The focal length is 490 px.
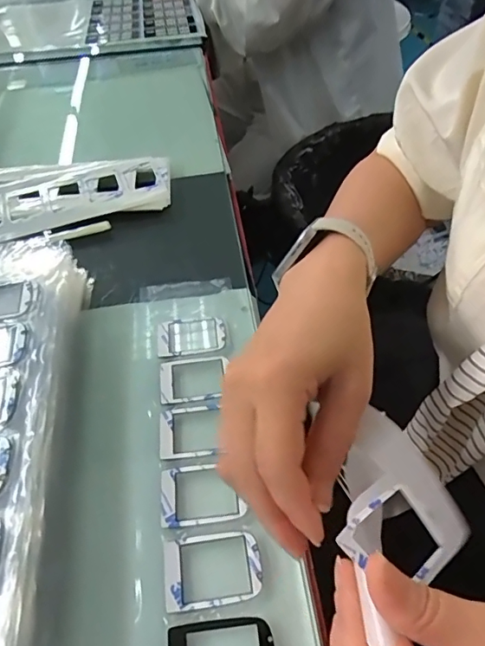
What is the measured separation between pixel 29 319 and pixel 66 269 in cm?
7.5

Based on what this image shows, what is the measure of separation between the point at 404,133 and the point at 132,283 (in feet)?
0.808

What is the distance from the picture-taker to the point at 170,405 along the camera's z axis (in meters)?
0.328

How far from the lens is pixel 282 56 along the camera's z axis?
100.1cm

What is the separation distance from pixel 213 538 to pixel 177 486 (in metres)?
0.037

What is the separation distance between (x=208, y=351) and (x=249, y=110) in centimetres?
97.3

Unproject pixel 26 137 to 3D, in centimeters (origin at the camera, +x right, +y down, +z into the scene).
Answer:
(-33.7, -29.0, 75.7)

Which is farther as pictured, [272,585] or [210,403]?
[210,403]

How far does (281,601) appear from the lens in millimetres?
250

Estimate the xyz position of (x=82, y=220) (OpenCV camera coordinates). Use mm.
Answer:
(-151, -97, 459)

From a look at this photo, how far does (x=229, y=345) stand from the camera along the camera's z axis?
1.187 feet

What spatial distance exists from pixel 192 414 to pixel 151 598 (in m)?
0.111

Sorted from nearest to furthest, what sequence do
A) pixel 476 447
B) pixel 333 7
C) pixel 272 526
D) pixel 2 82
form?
pixel 272 526 < pixel 476 447 < pixel 2 82 < pixel 333 7

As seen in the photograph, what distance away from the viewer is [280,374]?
211mm

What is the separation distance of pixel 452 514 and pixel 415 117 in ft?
0.874

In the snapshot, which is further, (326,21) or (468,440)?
(326,21)

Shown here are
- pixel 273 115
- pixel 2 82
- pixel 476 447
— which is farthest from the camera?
pixel 273 115

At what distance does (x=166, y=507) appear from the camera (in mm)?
282

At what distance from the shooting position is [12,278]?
0.336 m

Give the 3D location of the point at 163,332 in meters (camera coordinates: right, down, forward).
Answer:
(-0.060, 0.008, 0.370)

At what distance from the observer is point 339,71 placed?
1.039m

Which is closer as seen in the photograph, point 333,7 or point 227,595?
point 227,595

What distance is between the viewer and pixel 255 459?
0.714 ft
